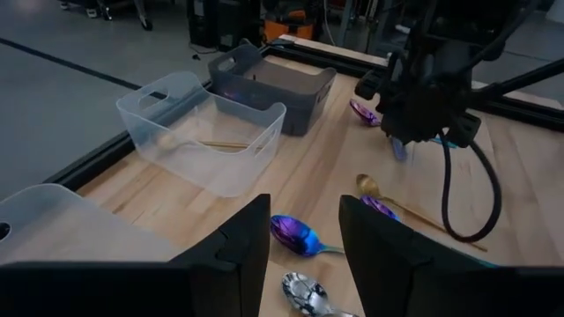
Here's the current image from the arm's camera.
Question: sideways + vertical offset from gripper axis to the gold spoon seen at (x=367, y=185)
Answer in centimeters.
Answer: To line the gripper up with the gold spoon seen at (x=367, y=185) in its own frame, it should move 10.1 cm to the right and 10.6 cm down.

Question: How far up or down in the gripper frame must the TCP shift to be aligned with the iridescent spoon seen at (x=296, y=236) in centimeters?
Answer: Offset is 12.4 cm down.

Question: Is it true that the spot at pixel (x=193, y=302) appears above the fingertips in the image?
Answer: No.

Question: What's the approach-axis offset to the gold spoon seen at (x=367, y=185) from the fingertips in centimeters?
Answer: I'd say 25.4 cm.

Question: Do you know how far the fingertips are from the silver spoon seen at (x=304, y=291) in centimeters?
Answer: 18.9 cm from the fingertips.

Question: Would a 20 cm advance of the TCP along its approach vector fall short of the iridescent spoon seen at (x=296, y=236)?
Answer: no

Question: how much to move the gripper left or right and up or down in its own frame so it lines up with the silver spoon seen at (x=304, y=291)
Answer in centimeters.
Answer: You'd move 0.9 cm to the right and 15.1 cm down.

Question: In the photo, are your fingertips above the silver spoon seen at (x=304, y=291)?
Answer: Yes.

